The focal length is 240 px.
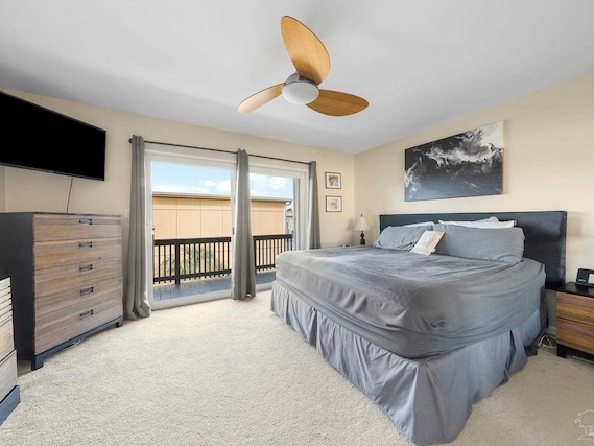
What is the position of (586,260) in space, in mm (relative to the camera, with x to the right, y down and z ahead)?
(2686, 347, 2173)

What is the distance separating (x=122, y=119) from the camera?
2953 millimetres

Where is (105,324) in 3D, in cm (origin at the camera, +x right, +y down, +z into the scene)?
(-196, 104, 247)

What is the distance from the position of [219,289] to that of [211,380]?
7.32ft

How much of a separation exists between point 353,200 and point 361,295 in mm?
3494

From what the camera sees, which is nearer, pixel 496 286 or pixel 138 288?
pixel 496 286

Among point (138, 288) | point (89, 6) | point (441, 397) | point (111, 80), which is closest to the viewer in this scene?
point (441, 397)

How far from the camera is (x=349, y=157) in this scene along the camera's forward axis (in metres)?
4.81

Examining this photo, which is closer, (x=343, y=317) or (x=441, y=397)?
(x=441, y=397)

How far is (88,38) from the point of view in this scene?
1764mm

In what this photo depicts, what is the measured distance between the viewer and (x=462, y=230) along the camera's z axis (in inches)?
103

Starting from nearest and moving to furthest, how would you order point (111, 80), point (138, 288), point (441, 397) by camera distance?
1. point (441, 397)
2. point (111, 80)
3. point (138, 288)

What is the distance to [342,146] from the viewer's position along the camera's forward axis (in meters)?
4.35

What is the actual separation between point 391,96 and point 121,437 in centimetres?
346

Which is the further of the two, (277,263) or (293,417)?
(277,263)

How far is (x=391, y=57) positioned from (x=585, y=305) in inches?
97.9

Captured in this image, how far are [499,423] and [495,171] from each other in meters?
2.52

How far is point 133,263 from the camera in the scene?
286 cm

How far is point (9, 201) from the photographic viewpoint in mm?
2443

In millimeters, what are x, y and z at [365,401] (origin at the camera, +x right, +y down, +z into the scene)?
(444, 1146, 1522)

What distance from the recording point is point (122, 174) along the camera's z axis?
9.75 ft

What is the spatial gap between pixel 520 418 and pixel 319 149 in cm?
409

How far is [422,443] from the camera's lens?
1.19 meters
